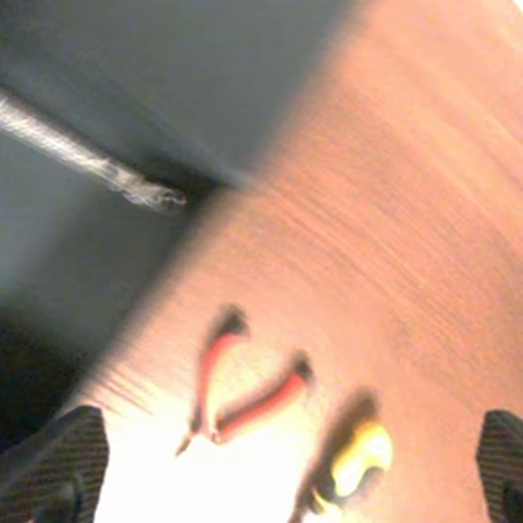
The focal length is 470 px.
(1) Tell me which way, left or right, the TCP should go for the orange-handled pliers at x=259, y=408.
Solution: left
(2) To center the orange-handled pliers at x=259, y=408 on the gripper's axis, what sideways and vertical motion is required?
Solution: 2.4 centimeters left, then 15.7 centimeters down
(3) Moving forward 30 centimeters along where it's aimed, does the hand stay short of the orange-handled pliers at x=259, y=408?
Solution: nope
